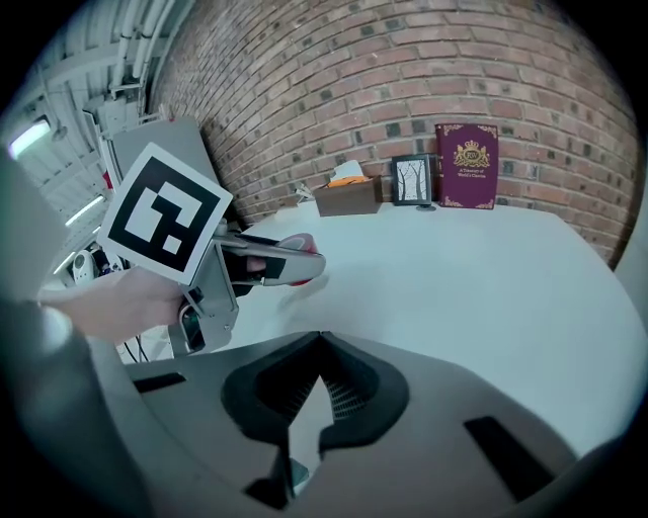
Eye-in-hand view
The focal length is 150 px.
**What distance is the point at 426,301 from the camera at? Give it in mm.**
about 169 millimetres

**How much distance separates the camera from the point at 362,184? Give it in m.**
about 0.397 metres

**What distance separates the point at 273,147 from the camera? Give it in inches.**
about 22.5 inches

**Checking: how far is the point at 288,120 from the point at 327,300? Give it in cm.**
about 65.4 centimetres

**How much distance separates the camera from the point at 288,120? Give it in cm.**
about 47.4 centimetres

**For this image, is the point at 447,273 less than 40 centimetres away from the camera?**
yep

